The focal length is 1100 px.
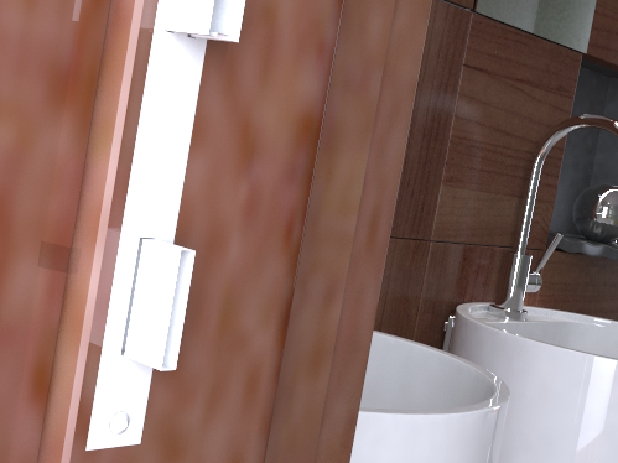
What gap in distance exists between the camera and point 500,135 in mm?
1584

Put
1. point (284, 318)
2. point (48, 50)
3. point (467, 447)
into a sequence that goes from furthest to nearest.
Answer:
point (467, 447) > point (284, 318) > point (48, 50)

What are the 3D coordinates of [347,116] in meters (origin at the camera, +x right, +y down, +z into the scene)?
(0.01, -0.03, 0.33)

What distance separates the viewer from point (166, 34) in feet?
0.78

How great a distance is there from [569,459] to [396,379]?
0.28 metres

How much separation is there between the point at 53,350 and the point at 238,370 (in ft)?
0.16

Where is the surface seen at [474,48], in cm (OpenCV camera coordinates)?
(23, -25, 150)

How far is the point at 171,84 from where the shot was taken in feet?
0.79

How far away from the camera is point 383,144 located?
0.35m

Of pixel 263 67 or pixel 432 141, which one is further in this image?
pixel 432 141

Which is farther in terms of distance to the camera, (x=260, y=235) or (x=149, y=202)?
(x=260, y=235)

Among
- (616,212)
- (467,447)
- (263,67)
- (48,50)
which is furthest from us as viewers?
(616,212)

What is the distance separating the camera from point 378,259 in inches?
14.0

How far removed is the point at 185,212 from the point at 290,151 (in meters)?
0.03

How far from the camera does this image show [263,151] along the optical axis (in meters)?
0.26

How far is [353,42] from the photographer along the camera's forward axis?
0.32 metres

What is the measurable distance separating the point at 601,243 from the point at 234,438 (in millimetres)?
1618

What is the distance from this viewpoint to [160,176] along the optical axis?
0.24 meters

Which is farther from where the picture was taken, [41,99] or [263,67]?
[263,67]

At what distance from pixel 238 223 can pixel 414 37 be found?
12 centimetres

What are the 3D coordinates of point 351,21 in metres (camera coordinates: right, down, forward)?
(0.01, -0.06, 0.32)

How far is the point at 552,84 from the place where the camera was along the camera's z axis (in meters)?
1.66

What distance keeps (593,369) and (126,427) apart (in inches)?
44.1
